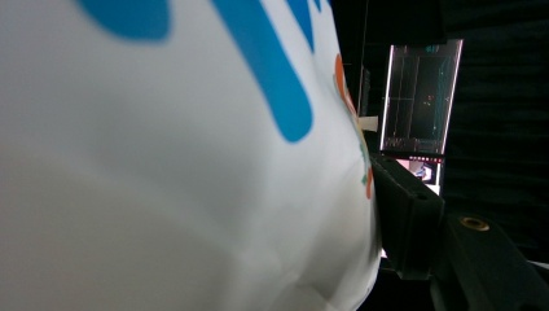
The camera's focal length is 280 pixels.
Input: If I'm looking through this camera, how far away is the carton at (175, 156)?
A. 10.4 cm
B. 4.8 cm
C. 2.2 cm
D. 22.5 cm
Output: B.
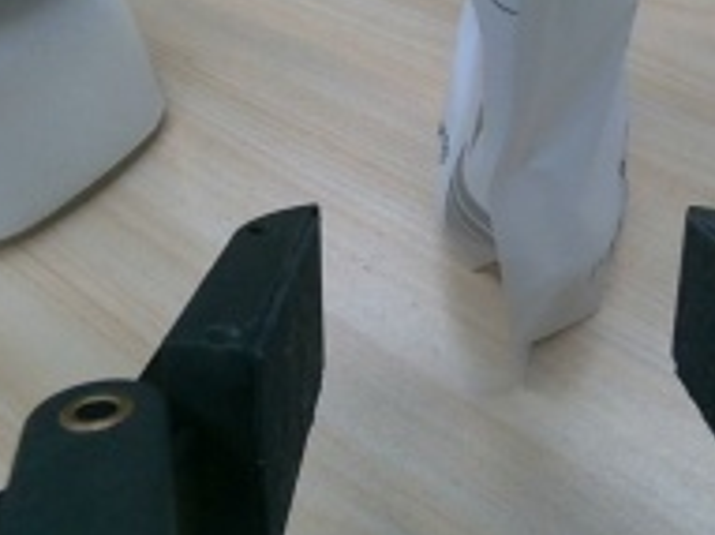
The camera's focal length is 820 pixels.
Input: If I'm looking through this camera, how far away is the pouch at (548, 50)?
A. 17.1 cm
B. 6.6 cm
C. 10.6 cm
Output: C.
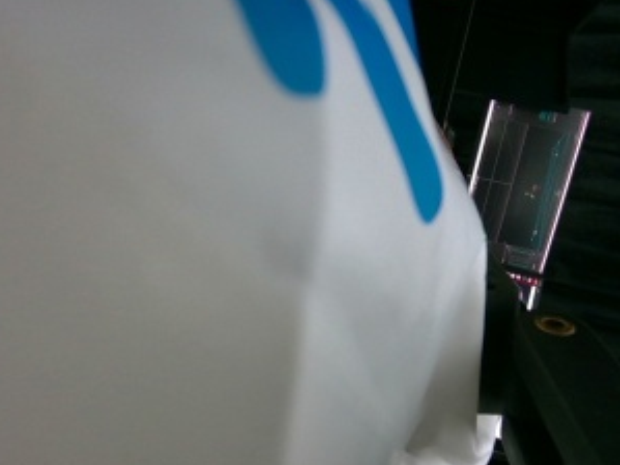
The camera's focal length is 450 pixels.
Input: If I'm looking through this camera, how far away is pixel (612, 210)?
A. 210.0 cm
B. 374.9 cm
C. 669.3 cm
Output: A.
